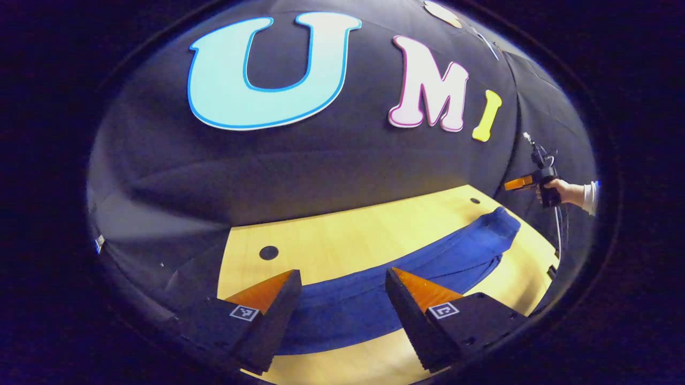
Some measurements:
Where in the image can you see the light wooden table?
=> column 374, row 224
Tell me how far into the scene the point at column 235, row 262 sits, measured from the camera. (Unit: metres) Answer in a sentence.
=> Relative to the camera, the point at column 235, row 262 sits at a depth of 0.347 m.
